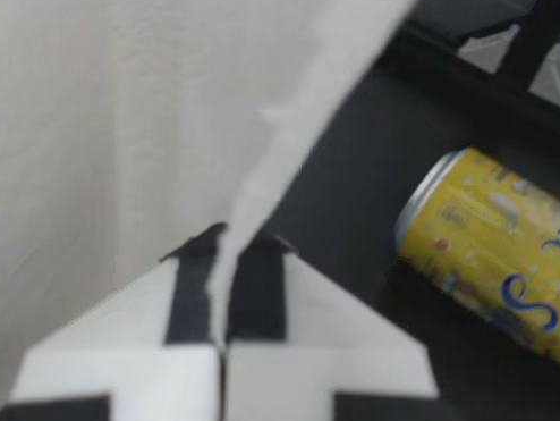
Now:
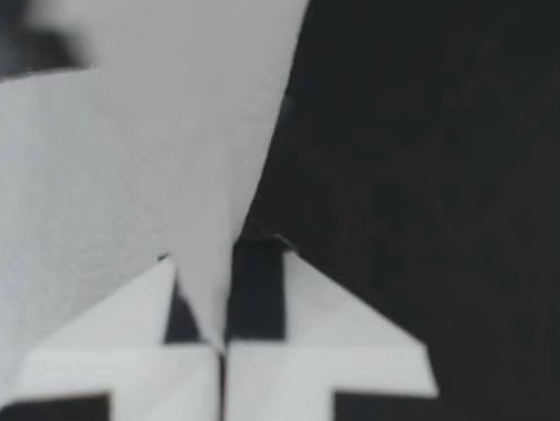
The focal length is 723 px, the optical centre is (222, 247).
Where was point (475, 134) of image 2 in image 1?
out of view
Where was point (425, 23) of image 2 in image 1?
out of view
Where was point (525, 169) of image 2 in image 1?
out of view
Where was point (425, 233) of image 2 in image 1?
out of view
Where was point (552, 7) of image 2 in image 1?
out of view
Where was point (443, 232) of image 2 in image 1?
out of view
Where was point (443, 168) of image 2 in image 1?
out of view
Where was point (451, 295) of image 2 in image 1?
out of view
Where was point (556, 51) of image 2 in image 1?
out of view
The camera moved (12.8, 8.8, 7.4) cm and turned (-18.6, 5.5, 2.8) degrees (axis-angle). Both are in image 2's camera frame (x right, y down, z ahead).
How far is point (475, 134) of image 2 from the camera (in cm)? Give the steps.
In image 1: out of view, so can't triangulate
Depth ≈ 27.2 cm
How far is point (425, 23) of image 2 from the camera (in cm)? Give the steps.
In image 1: out of view, so can't triangulate
Depth ≈ 29.0 cm
